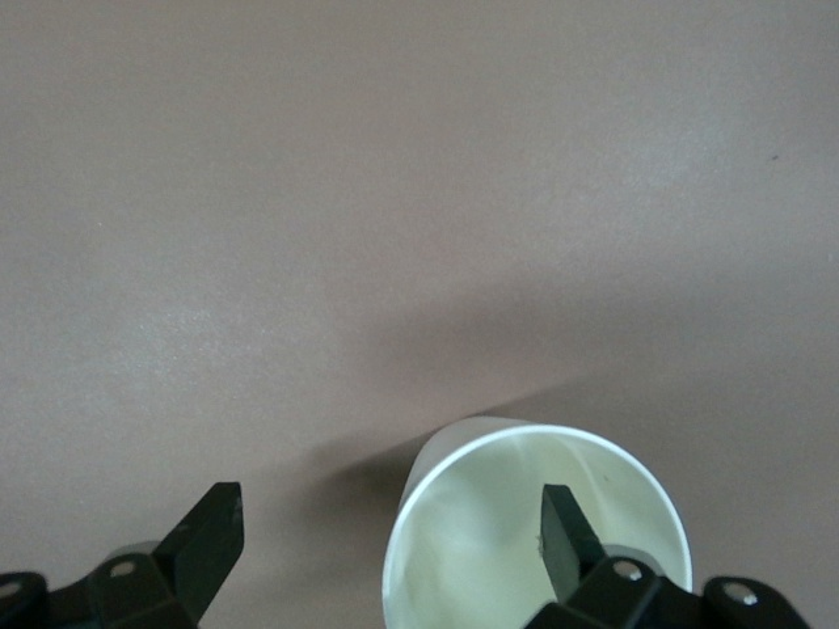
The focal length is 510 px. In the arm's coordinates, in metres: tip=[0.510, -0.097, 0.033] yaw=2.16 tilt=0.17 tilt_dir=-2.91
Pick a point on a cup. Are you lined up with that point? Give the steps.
Cup: at (485, 523)
Spot straight below the gripper: (391, 512)
Offset right in the image ≈ 0.037 m
Offset up in the image ≈ -0.018 m
Image right, in the arm's axes = (cos(yaw), sin(yaw)) = (cos(2.16), sin(2.16)) = (-0.556, 0.831)
Image up, in the arm's axes = (-sin(yaw), cos(yaw)) = (-0.831, -0.556)
Move = offset right × image right + offset up × image up = 0.037 × (-0.556, 0.831) + (-0.018) × (-0.831, -0.556) = (-0.006, 0.041) m
Target = tip + move = (0.510, -0.097) + (-0.006, 0.041) = (0.504, -0.056) m
Distance to move = √((-0.006)² + 0.041²) = 0.041 m
Lined up (within 0.02 m)? 0.041 ≥ 0.02, so no
